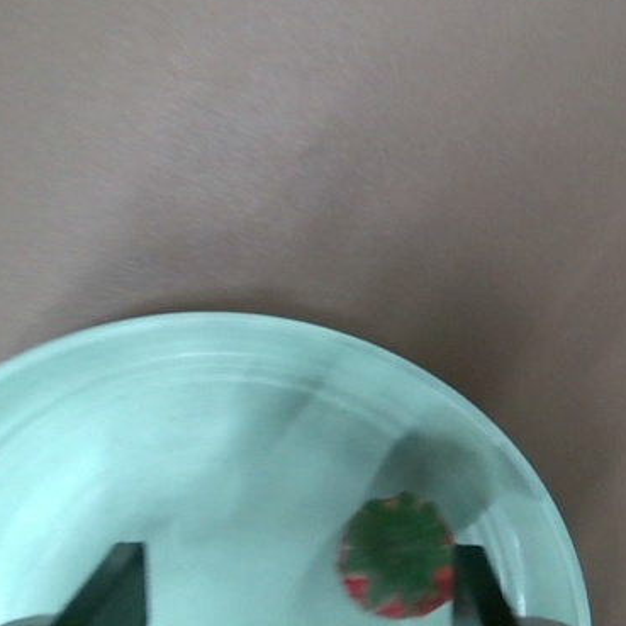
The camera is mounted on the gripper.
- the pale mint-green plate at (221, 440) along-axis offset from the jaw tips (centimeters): 1.7
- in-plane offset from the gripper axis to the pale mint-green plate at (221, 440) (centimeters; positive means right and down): -2.2, -2.9
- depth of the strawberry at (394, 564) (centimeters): 17.3
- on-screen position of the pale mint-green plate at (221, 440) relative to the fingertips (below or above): above
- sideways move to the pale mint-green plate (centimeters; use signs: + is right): -2.2
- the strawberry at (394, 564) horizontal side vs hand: right
